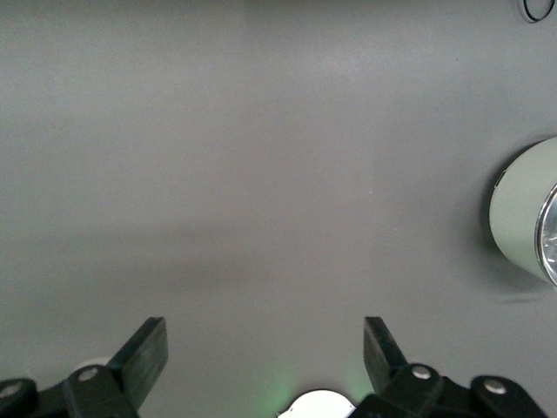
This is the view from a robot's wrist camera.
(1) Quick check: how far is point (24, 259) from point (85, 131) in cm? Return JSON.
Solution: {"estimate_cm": 27.9}
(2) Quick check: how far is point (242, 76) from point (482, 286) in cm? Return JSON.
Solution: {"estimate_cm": 58.5}
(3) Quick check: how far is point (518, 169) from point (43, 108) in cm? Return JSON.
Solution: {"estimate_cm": 78.7}
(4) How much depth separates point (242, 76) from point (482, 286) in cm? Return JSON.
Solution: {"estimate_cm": 9.7}
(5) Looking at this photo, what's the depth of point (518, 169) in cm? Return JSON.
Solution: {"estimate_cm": 53.8}
